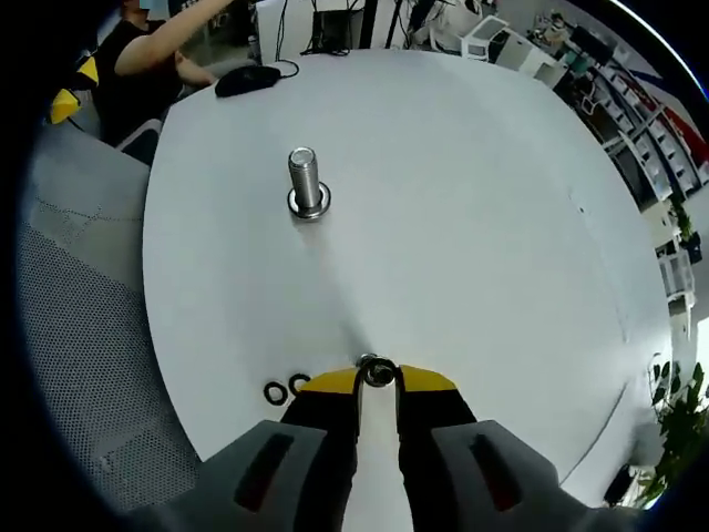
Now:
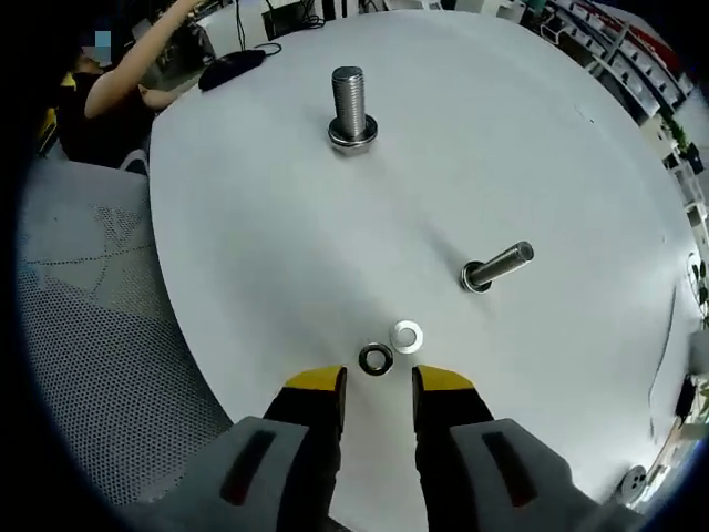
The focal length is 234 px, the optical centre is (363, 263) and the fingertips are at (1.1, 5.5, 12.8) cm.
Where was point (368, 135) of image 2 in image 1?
[320, 208]
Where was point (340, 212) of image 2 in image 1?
[279, 271]
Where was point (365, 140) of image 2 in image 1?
[316, 213]
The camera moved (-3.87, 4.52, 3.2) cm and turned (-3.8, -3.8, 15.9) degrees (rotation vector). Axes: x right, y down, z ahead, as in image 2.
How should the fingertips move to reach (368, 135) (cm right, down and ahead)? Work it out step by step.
In image 1: (320, 208)
Lens distortion: too large to triangulate
Depth by eye ~ 14.9 cm
Right of the camera ~ 0.4 cm
Down from the camera ~ -9.2 cm
From the fingertips = (right, down, depth) - fingertips = (0.4, -9.2, 14.9) - (1.1, 5.5, 12.8) = (-0.7, -14.7, 2.1) cm
Is that point where the fingertips would close? no
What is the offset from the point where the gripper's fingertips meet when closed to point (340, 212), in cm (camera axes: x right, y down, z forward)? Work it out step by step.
In image 1: (279, 271)
Lens distortion: small
With the camera's turn undone = (279, 271) rotated by (3.8, 3.8, -15.9) degrees = (299, 276)
Disparity in y = 276 - 212 = 64 px
Pixels from centre = 276 - 263 = 13 px
Depth = (focal length * move down - pixels from centre * move ahead) / disparity = (234 * 4.52 - 13 * 3.2) / 64 = (1057.68 - 41.6) / 64 = 1016.08 / 64 = 15.9 cm
Right of the camera = (x - centre x) * depth / focal length = (340 - 363) * 15.9 / 234 = -1.6 cm
Down from the camera = (y - centre y) * depth / focal length = (212 - 263) * 15.9 / 234 = -3.5 cm
From the fingertips = (right, down, depth) - fingertips = (-1.6, -3.5, 15.9) - (1.1, 5.5, 12.8) = (-2.7, -9.0, 3.1) cm
Is that point where the fingertips would close? no
